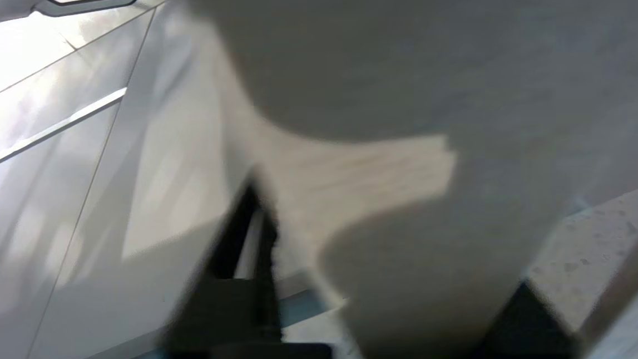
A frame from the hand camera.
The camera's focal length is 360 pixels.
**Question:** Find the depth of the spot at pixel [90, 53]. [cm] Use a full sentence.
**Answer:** The z-distance from the camera to the spot at pixel [90, 53] is 63.9 cm.

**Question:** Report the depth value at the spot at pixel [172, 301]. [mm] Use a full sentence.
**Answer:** In camera coordinates, the spot at pixel [172, 301] has a depth of 208 mm.

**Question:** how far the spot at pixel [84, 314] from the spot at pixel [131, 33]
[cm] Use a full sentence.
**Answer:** The distance of the spot at pixel [84, 314] from the spot at pixel [131, 33] is about 55.0 cm.

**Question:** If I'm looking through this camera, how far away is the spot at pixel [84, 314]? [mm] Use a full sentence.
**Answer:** In camera coordinates, the spot at pixel [84, 314] has a depth of 231 mm.

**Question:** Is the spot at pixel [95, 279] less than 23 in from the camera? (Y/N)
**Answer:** Y

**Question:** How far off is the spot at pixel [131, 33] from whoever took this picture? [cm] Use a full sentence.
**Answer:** The spot at pixel [131, 33] is at a depth of 61.7 cm.

